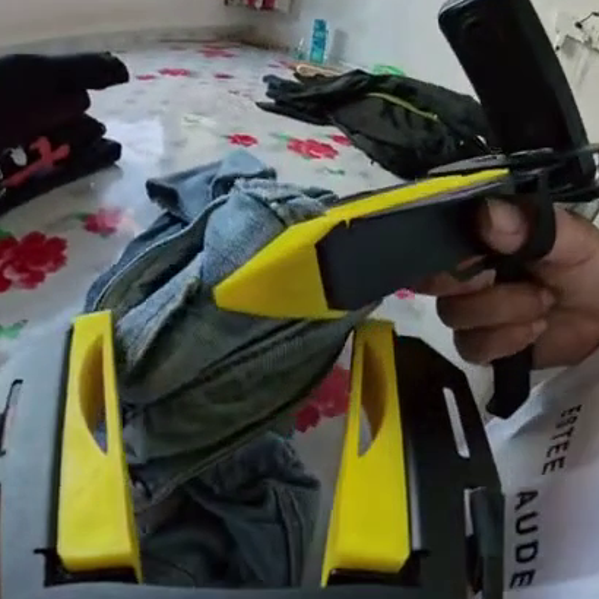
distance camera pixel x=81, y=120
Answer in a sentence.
From the lens, pixel x=81, y=120 is about 0.603 meters away.
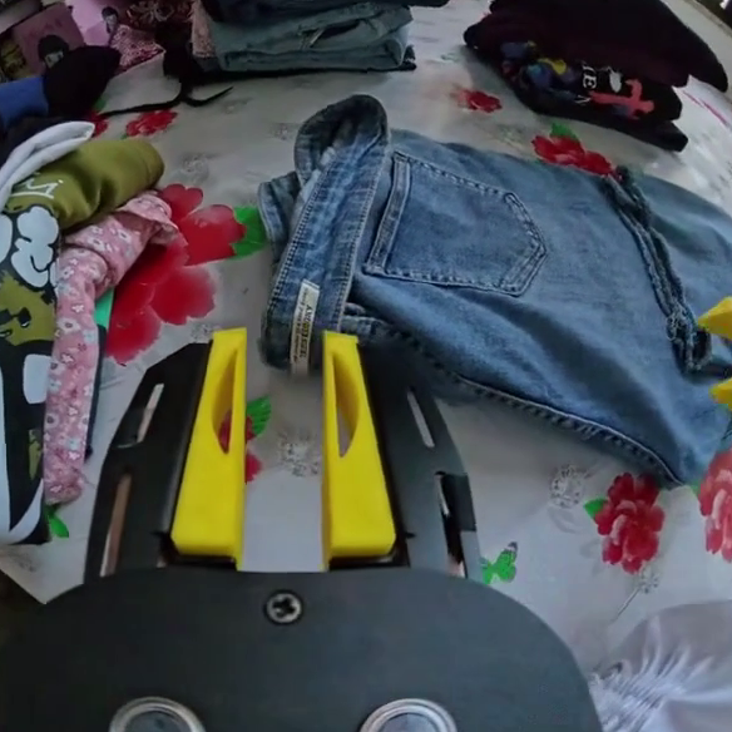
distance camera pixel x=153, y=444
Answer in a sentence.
From the lens, pixel x=153, y=444 is about 0.072 meters away.
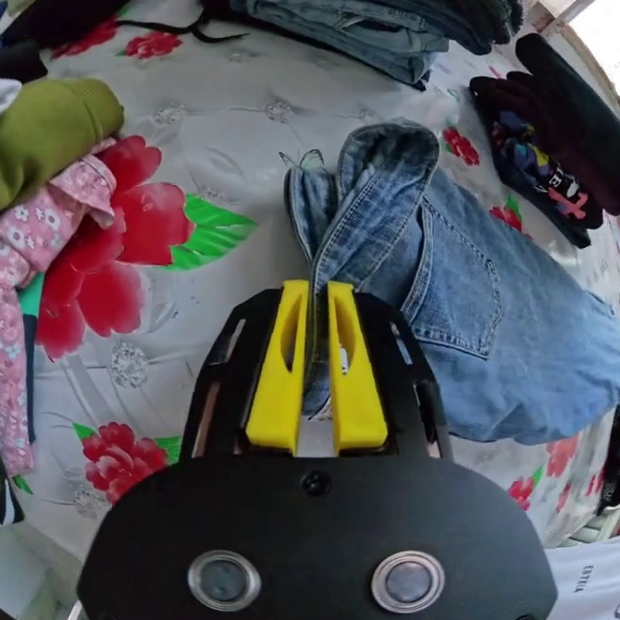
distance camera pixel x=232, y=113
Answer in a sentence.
From the lens, pixel x=232, y=113 is about 0.201 meters away.
